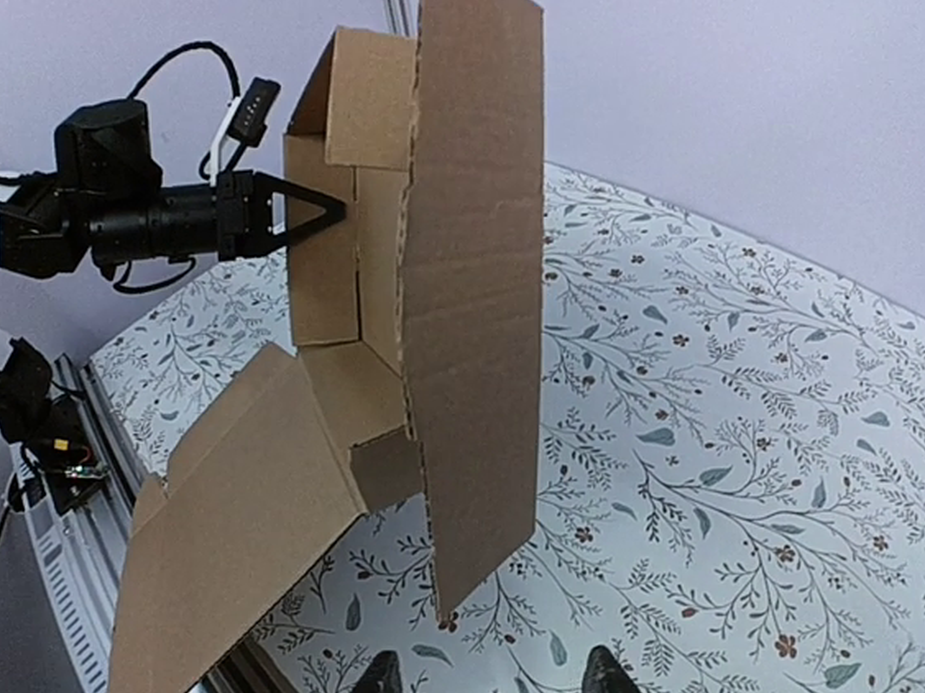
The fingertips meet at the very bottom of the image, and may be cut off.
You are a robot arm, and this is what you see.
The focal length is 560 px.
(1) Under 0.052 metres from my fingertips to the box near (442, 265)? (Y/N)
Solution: N
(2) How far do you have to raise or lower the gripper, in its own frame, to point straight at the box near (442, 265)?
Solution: up: 0.056 metres
